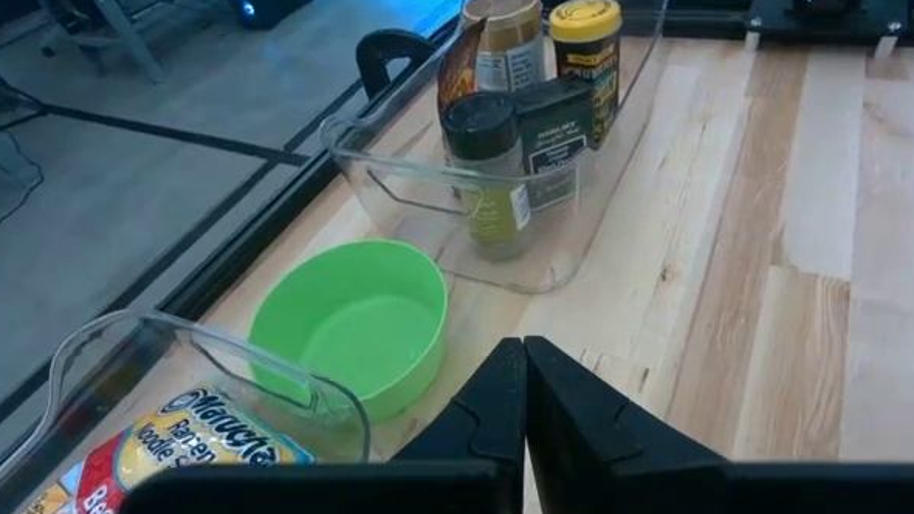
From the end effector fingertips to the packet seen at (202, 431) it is 6.3 in.
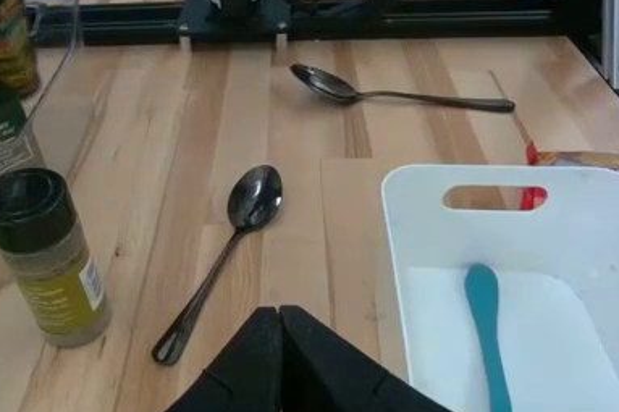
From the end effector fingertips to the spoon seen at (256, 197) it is 10.7 in.
